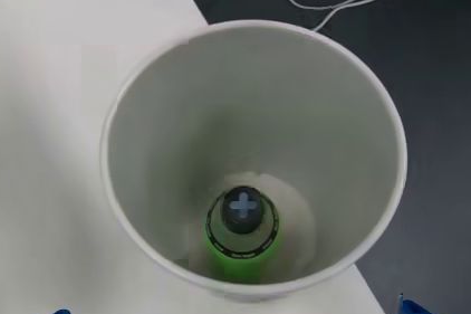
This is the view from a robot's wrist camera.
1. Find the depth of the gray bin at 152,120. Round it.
About 36 centimeters.
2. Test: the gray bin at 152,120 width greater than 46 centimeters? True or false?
False.
